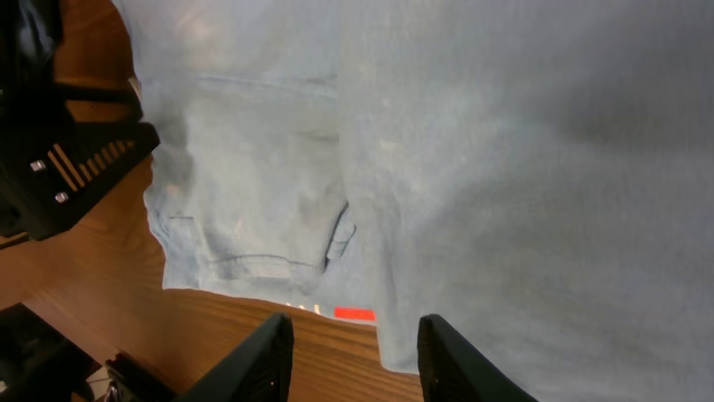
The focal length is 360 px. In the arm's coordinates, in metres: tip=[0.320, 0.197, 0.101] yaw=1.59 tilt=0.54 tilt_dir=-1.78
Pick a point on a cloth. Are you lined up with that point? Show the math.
Cloth: pixel (511, 115)
Going straight down, the gripper lands at: (462, 212)
Gap right in the image ≈ 0.017 m
Gap up in the image ≈ 0.049 m
Image right, in the arm's axes = (cos(yaw), sin(yaw)) = (cos(1.59), sin(1.59)) = (-0.019, 1.000)
Image up, in the arm's axes = (-sin(yaw), cos(yaw)) = (-1.000, -0.019)
Move = gap right × image right + gap up × image up = 0.017 × (-0.019, 1.000) + 0.049 × (-1.000, -0.019) = (-0.049, 0.016) m
Goal = tip + move = (0.320, 0.197) + (-0.049, 0.016) = (0.271, 0.213) m
Distance to move = √((-0.049)² + 0.016²) = 0.052 m
Lined up (within 0.02 m)? 0.052 ≥ 0.02, so no
